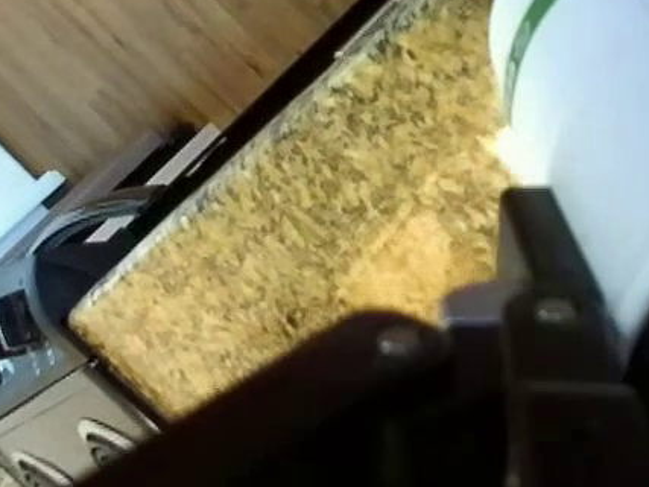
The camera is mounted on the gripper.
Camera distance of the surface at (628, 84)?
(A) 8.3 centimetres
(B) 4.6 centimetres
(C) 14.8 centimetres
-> C
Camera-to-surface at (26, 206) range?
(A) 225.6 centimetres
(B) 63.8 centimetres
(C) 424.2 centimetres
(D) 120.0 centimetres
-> C
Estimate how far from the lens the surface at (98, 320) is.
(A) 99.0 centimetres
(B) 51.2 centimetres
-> A
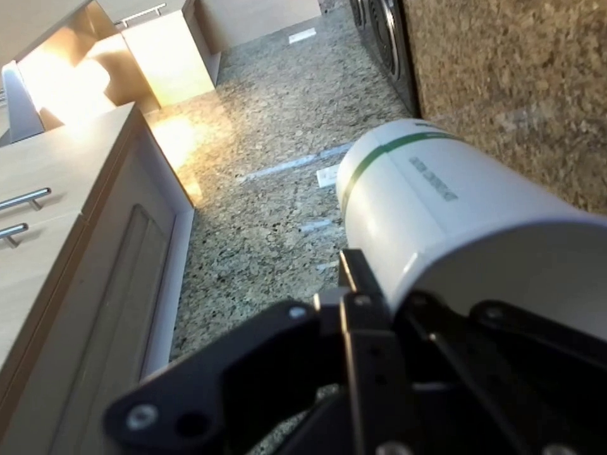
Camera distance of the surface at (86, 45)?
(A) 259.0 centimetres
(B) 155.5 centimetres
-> B
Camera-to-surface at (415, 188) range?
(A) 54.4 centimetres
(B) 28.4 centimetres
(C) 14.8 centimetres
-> C
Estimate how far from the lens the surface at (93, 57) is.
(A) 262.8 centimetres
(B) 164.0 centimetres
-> B
